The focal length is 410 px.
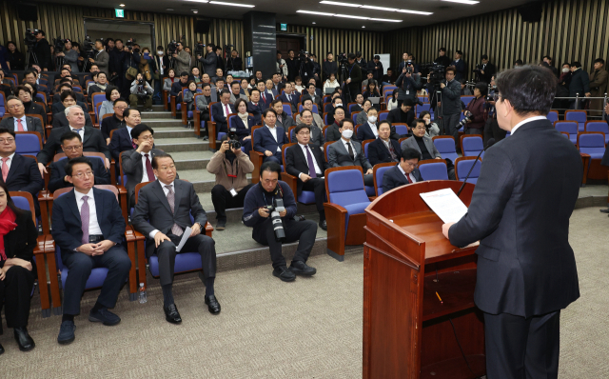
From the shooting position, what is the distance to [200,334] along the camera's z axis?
2500 millimetres

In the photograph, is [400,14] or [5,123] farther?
[400,14]

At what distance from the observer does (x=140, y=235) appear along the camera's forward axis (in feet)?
9.28

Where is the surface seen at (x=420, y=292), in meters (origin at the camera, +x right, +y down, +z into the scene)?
(0.38, 0.34, 1.33)

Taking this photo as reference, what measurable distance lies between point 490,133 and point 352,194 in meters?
3.04

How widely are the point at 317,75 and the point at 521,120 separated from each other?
31.3 feet

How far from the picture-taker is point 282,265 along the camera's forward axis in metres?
3.34

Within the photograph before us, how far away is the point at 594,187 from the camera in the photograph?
19.1ft

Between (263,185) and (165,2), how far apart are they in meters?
8.02

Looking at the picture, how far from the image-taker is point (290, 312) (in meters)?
2.75

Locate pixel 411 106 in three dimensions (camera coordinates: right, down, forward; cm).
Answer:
(165, -128, 628)

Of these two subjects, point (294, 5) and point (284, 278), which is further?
point (294, 5)

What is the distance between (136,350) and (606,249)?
13.4 feet

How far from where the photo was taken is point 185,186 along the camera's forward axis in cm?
305

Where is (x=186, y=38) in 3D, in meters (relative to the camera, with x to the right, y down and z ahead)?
(-3.31, -4.21, 11.38)

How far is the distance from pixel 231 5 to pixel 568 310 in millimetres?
9416

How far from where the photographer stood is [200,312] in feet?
9.15

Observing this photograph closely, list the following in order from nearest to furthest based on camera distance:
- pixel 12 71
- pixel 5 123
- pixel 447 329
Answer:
1. pixel 447 329
2. pixel 5 123
3. pixel 12 71

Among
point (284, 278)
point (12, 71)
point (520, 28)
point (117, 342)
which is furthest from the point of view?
point (520, 28)

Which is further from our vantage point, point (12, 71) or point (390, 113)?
point (12, 71)

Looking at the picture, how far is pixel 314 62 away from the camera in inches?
416

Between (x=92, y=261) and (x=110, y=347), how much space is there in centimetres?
58

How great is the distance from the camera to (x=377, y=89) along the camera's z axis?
29.1 ft
